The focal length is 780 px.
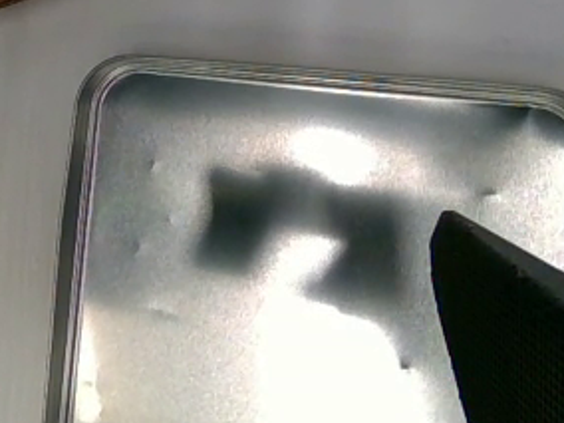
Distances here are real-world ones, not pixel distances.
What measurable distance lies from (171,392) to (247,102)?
113 millimetres

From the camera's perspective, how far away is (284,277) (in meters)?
0.29

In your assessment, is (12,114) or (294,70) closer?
(294,70)

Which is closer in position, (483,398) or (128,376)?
(483,398)

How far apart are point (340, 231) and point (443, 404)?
6.9 centimetres

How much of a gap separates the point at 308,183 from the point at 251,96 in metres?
0.04

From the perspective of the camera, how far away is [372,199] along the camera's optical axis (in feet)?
0.92

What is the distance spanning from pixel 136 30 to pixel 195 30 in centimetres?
2.4

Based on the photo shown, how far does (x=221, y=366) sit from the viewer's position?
11.60 inches

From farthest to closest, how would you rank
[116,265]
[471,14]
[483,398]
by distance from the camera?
[116,265] > [471,14] > [483,398]

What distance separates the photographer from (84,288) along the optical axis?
30.2 cm

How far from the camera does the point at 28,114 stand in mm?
304

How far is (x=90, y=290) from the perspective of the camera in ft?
0.99

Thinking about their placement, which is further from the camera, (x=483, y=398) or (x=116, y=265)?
(x=116, y=265)

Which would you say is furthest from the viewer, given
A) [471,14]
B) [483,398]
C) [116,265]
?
[116,265]

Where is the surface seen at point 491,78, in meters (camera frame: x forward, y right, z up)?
(0.274, 0.072, 0.046)

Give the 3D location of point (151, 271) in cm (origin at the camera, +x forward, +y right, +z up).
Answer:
(29.7, -5.0, -2.2)

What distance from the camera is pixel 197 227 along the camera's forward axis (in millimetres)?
293

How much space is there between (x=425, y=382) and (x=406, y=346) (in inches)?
0.54

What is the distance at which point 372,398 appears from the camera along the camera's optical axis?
0.29 m

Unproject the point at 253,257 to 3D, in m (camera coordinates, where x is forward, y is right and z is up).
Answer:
(0.290, -0.011, -0.016)

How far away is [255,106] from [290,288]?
0.223ft

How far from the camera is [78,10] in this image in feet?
0.98
